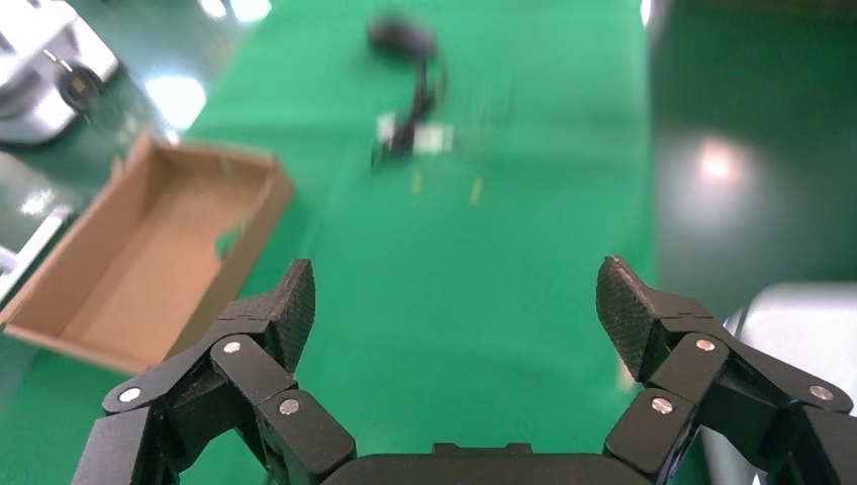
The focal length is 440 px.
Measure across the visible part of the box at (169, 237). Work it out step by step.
Physical size ≈ 25.3 cm
Endpoints: (76, 358), (239, 149)
Size in pixels = √((239 - 76)² + (358 - 149)²) = 265 px
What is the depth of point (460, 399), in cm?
36.8
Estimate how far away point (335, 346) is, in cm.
40.6
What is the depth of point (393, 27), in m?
0.594
